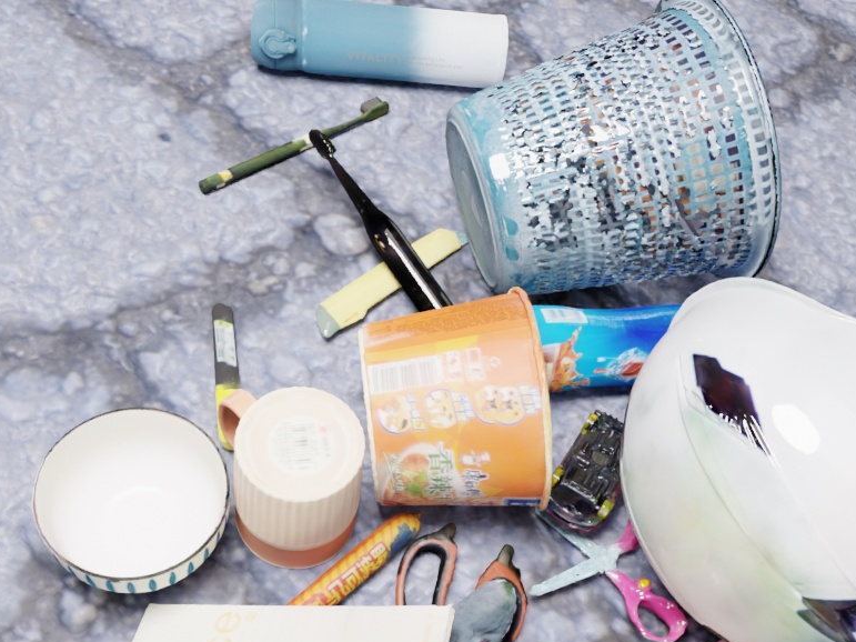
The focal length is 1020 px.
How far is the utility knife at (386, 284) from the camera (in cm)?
79.6
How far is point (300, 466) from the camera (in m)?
0.614
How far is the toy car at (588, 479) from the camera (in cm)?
72.7
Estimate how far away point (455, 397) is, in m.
0.622
